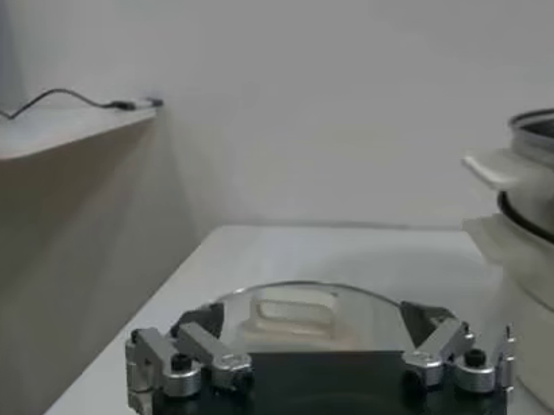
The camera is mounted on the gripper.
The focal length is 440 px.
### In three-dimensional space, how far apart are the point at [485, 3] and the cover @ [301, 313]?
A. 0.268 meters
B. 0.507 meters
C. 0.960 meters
B

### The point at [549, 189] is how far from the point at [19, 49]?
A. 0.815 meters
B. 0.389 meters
A

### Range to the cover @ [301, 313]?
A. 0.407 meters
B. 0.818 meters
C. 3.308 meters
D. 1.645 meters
A

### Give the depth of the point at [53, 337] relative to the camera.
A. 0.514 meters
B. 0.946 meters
B

